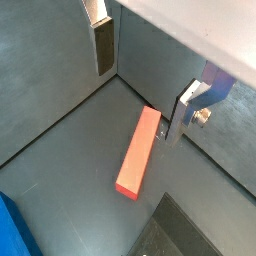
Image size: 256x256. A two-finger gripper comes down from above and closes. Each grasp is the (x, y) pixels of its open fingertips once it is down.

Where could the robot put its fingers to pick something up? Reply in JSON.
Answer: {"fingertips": [[126, 143], [154, 157]]}

